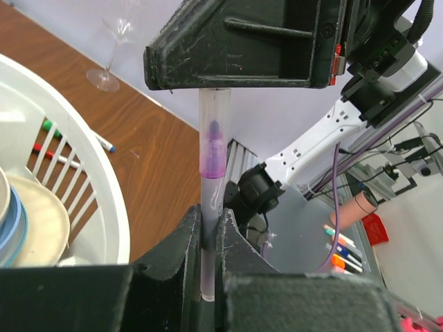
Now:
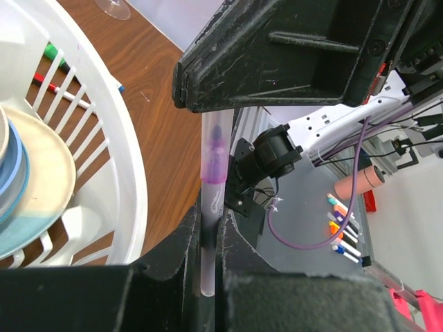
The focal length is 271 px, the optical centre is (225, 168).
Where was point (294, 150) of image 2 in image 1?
[274, 185]
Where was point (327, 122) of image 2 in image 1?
[298, 155]
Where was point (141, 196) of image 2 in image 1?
[124, 236]
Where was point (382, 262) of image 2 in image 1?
[407, 295]
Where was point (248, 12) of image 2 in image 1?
moved
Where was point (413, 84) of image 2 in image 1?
[367, 111]
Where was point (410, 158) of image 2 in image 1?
[407, 181]
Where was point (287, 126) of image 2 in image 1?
[264, 165]
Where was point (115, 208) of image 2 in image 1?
[103, 251]
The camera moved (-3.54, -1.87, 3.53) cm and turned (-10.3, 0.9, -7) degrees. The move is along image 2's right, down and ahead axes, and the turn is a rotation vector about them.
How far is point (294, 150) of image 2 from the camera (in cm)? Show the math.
Same point in image 1: (274, 185)
Lens distortion: small
Corrected for the turn = (274, 185) rotated by (10.3, -0.9, 7) degrees = (270, 142)
Disparity in x = 270 - 294 = -24 px
Pixels from centre = 270 - 225 = 45 px
Depth = (focal length * move right - pixels from centre * move ahead) / disparity = (271 * (-3.54) - 45 * 3.53) / (-24) = (-959.34 - 158.85) / (-24) = -1118.19 / (-24) = 46.6 cm
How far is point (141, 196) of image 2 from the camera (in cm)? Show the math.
Same point in image 1: (124, 236)
Lens distortion: small
Corrected for the turn = (124, 236) rotated by (10.3, -0.9, 7) degrees = (117, 174)
Disparity in x = 117 - 141 = -24 px
Pixels from centre = 117 - 225 = -108 px
Depth = (focal length * move right - pixels from centre * move ahead) / disparity = (271 * (-3.54) - (-108) * 3.53) / (-24) = (-959.34 - (-381.24)) / (-24) = -578.1 / (-24) = 24.1 cm
